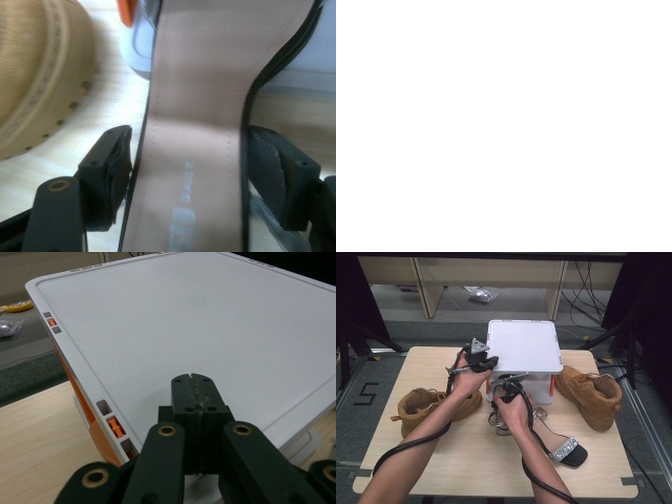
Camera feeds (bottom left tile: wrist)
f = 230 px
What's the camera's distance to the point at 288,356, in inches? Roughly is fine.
6 in
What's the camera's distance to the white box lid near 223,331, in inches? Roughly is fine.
6 in
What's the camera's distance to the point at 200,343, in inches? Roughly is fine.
6 in
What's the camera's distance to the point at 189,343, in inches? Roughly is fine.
6 in
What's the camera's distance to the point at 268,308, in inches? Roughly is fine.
7 in
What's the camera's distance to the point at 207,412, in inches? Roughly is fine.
3 in
